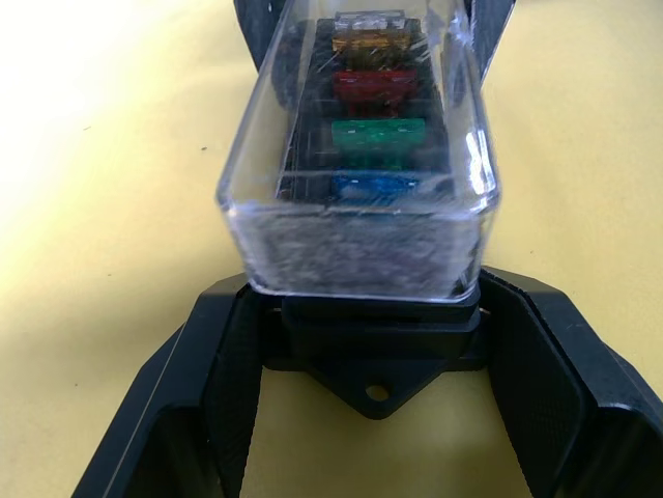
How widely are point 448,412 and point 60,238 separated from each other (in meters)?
0.123

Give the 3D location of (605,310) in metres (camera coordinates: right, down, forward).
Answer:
(0.064, 0.015, 0.094)

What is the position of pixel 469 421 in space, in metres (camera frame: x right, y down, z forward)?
(0.029, 0.037, 0.085)

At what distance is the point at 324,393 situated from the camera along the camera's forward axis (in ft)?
0.298

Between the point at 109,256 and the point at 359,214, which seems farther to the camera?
the point at 109,256

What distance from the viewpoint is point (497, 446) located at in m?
0.082

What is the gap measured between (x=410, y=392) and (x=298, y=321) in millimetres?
26

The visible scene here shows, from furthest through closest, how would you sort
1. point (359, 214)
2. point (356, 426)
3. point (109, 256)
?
point (109, 256), point (356, 426), point (359, 214)

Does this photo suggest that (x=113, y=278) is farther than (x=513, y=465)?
Yes

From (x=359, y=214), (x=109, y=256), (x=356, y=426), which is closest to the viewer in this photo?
(x=359, y=214)

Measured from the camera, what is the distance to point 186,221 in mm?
125

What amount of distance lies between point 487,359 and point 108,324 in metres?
0.093

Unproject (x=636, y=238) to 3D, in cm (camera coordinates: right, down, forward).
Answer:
(7.9, -0.2, 10.5)

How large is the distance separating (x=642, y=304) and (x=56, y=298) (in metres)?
0.150

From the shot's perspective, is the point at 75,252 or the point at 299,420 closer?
the point at 299,420

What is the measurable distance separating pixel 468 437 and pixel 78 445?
0.275 feet

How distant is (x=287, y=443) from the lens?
0.085 m

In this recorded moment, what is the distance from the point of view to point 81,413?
0.092 m

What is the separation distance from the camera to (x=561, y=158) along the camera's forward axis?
0.124 m

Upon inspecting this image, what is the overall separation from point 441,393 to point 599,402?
0.038m

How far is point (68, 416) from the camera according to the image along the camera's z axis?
0.092 metres

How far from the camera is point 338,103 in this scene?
0.270ft

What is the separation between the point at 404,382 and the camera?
7.8 cm
